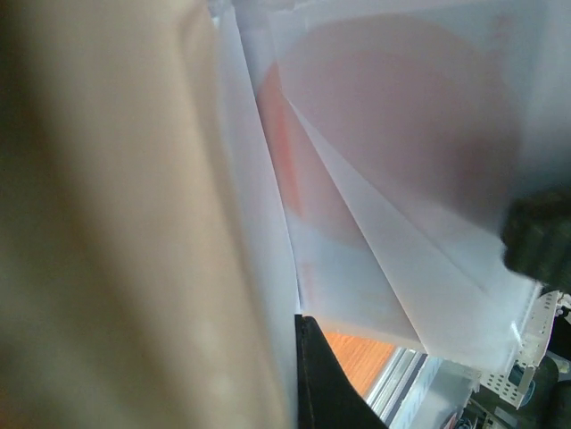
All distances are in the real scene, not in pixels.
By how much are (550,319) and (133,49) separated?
88.4 cm

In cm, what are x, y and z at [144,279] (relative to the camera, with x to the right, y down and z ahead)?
(-3.0, 1.4, 7.5)

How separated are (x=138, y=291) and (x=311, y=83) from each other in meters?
0.058

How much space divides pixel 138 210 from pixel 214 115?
0.082ft

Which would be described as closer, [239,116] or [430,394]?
[239,116]

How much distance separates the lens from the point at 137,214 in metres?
0.069

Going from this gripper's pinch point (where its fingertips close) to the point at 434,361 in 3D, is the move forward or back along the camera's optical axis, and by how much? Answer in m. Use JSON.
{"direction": "forward", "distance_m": 0.242}

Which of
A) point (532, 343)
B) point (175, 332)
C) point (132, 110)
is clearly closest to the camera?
point (132, 110)

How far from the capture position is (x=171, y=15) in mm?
64

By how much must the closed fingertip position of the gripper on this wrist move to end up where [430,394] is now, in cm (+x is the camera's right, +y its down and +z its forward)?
(15.9, 16.3, 27.9)

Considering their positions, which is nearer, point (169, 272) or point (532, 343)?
point (169, 272)

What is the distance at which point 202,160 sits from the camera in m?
0.075

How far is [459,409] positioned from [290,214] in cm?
69.3

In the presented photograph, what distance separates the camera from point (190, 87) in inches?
2.69

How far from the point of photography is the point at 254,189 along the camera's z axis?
87 millimetres

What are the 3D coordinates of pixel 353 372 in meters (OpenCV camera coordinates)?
(0.040, 0.090, 0.196)

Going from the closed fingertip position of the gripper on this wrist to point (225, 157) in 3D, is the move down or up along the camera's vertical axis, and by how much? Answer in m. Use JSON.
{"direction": "up", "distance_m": 0.046}

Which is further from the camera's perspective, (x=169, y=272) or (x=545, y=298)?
(x=545, y=298)

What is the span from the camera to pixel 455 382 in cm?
50.4

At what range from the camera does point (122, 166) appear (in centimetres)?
6.4

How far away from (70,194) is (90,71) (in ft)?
0.069

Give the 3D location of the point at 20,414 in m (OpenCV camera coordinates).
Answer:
(-0.049, 0.038, 0.065)

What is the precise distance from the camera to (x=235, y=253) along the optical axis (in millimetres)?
88

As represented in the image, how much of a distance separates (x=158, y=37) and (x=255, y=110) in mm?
26

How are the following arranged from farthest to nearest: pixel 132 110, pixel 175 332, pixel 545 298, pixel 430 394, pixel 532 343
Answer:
1. pixel 545 298
2. pixel 532 343
3. pixel 430 394
4. pixel 175 332
5. pixel 132 110

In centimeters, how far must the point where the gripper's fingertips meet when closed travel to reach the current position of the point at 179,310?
3.0

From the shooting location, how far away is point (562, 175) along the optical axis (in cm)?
6.2
